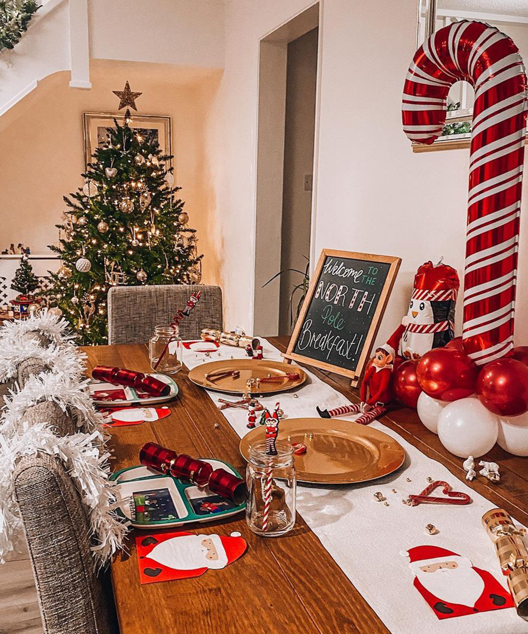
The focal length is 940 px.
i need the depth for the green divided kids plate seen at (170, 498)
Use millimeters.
1573 millimeters
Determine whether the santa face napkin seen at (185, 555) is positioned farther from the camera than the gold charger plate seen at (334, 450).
no
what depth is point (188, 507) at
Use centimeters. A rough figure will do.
154 centimeters
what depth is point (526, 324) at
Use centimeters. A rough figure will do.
209 centimeters
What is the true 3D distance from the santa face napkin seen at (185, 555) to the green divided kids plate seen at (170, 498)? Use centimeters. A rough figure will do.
16 centimeters
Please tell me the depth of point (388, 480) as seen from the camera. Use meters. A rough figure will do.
1.67 meters
